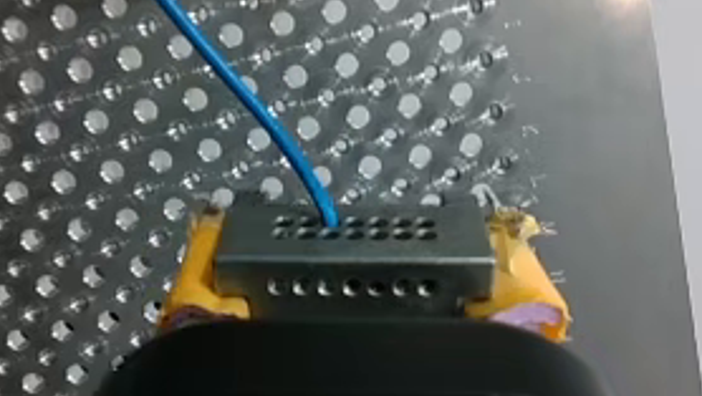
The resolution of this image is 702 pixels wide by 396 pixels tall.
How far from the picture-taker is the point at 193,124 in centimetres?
30.0

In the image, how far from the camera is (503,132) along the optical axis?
317 mm

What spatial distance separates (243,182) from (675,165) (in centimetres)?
18.3

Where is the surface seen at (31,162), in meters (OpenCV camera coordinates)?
(-0.127, -0.014, 0.305)

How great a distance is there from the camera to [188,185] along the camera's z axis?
0.306m

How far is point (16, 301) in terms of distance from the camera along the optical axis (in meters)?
0.318

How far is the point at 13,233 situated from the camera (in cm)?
31.1

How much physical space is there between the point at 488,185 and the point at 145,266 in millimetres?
148

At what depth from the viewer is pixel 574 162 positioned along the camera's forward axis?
1.044 ft

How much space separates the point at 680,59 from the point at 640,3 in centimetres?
3.3

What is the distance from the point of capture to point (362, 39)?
1.003 ft

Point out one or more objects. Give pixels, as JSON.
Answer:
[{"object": "connector", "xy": [349, 256]}, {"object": "blue cable", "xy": [215, 56]}]

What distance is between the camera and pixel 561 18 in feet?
1.002

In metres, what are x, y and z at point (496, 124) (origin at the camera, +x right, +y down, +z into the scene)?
(0.061, -0.031, 0.317)

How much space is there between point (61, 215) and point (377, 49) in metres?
0.144
